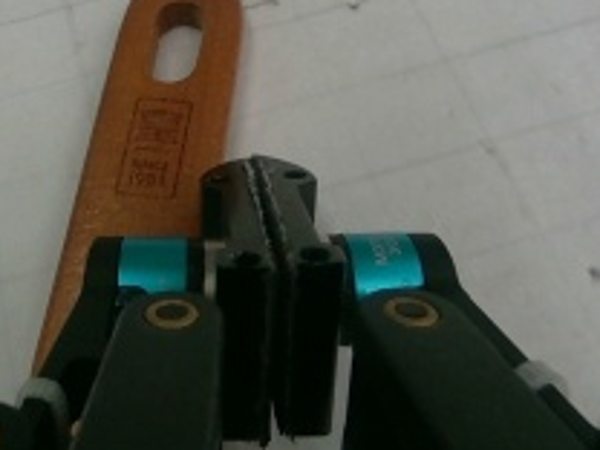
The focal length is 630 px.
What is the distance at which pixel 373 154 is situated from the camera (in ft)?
0.392

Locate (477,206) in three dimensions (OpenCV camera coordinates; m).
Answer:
(0.030, -0.004, 0.117)

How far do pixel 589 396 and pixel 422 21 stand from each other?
0.246ft

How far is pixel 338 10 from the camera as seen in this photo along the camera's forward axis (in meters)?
0.132

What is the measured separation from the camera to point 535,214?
0.385ft

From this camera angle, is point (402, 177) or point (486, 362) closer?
point (486, 362)

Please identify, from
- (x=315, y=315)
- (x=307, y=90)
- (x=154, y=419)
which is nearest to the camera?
(x=154, y=419)

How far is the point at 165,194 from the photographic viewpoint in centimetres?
10.2

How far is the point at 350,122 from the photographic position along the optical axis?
4.80 inches

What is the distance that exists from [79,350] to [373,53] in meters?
0.088

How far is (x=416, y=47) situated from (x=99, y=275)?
0.085 meters

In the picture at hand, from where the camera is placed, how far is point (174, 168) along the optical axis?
4.28 inches

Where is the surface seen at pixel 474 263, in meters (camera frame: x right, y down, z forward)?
(0.029, 0.006, 0.113)

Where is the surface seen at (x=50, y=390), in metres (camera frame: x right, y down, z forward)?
(-0.024, 0.016, 0.059)

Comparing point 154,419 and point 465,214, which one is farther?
point 465,214

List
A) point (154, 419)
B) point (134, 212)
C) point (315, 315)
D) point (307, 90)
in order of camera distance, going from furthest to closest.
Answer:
1. point (307, 90)
2. point (134, 212)
3. point (315, 315)
4. point (154, 419)

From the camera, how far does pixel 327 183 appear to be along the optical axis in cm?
11.7

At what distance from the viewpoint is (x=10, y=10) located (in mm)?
127

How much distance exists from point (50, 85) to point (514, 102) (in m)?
0.091

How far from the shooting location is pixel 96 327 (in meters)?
0.067

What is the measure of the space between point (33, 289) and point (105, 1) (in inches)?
2.57

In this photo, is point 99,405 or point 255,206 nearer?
point 99,405

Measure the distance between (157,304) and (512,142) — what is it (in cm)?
8.4
